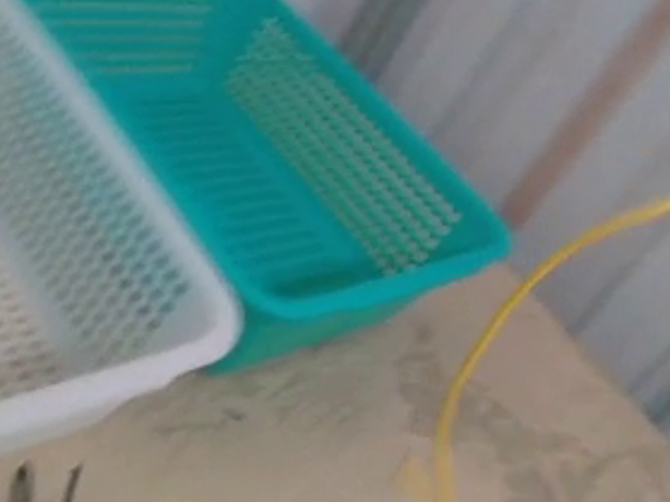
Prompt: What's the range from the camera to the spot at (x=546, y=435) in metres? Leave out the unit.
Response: 0.707

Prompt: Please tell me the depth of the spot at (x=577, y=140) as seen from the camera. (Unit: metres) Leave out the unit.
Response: 0.872

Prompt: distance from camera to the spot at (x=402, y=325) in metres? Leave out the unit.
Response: 0.715

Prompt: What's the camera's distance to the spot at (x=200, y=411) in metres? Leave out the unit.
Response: 0.562

